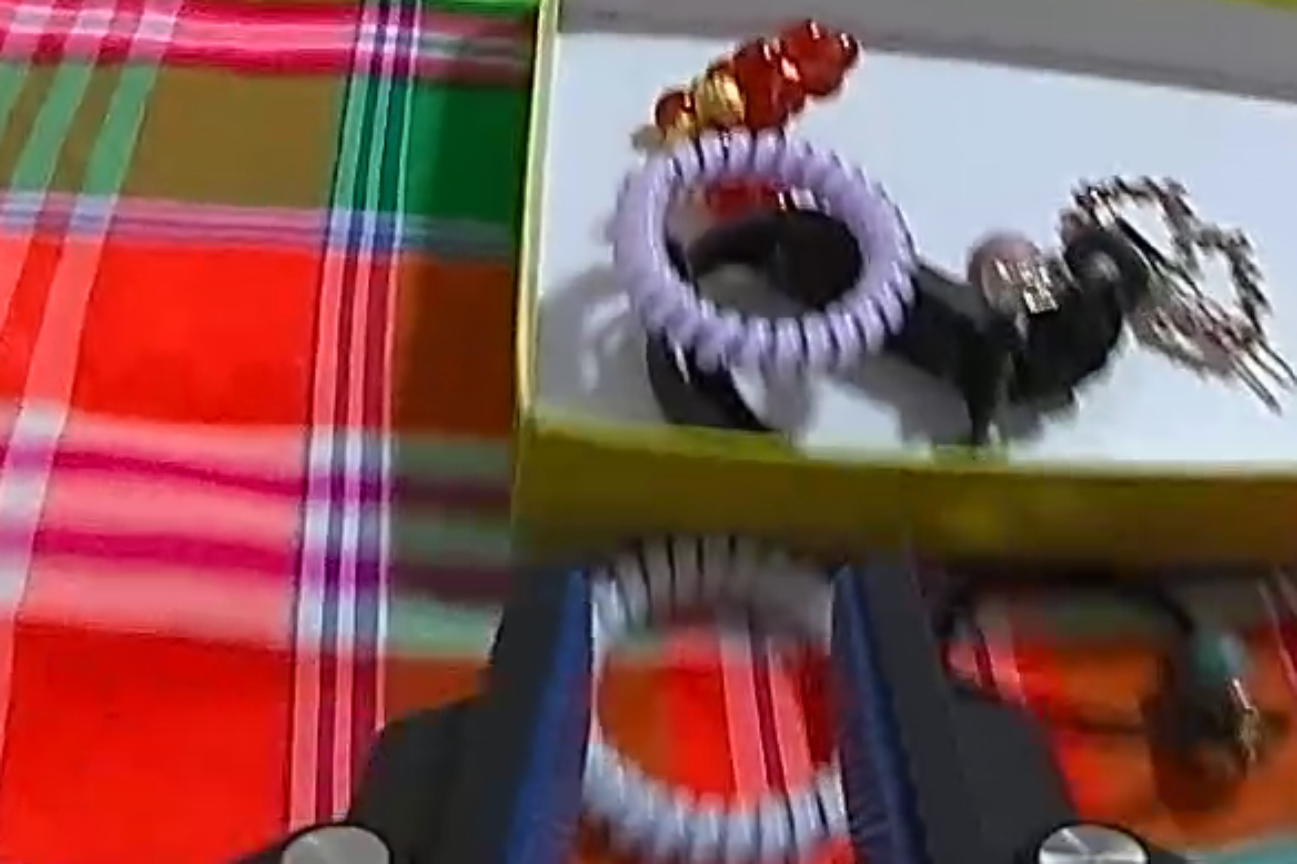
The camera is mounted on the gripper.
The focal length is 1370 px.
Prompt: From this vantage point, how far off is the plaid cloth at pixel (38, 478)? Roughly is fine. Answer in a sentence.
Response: The estimated depth of the plaid cloth at pixel (38, 478) from the camera is 20 centimetres.

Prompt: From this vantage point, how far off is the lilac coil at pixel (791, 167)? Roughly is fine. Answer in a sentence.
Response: The estimated depth of the lilac coil at pixel (791, 167) from the camera is 24 centimetres.

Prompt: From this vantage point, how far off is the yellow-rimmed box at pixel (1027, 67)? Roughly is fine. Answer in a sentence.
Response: The estimated depth of the yellow-rimmed box at pixel (1027, 67) from the camera is 32 centimetres.

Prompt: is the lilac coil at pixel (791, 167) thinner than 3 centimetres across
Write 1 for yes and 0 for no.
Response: 0

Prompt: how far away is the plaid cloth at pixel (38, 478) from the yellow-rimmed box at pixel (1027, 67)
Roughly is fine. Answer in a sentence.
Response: The actual distance between the yellow-rimmed box at pixel (1027, 67) and the plaid cloth at pixel (38, 478) is close to 24 centimetres.

